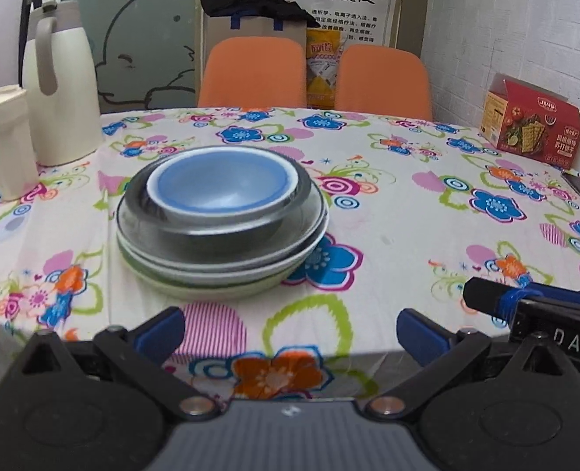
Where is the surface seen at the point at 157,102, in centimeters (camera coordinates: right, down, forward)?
(-68.3, -68.5, 148.7)

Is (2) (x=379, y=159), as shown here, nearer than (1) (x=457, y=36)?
Yes

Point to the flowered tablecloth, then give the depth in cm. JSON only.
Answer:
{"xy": [394, 212], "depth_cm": 33.3}

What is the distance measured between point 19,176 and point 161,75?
4.416 feet

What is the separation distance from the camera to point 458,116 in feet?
3.502

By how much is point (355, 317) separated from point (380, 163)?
0.285 meters

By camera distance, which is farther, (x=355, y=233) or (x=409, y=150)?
(x=409, y=150)

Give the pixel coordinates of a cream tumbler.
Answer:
(4, 142)

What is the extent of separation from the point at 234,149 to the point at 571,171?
737 mm

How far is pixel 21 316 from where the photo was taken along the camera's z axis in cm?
18.3

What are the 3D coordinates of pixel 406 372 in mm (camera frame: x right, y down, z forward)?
(81, 96, 203)

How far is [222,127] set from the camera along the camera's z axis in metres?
0.527

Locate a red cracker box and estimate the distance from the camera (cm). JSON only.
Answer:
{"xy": [532, 124], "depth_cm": 51.2}

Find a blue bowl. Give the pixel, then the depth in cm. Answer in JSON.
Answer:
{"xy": [221, 185], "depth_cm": 26.6}

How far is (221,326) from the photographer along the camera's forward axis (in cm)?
20.3

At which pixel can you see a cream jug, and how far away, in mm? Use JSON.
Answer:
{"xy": [61, 85], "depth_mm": 340}

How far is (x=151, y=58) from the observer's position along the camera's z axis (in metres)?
1.347

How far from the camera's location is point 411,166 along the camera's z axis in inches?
17.33

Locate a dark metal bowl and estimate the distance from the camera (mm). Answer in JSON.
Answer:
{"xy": [214, 233], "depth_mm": 191}

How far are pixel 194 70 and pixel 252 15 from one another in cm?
45.6

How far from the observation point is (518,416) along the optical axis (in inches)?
1.86

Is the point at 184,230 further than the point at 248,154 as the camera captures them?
No

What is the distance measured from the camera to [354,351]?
0.193 metres
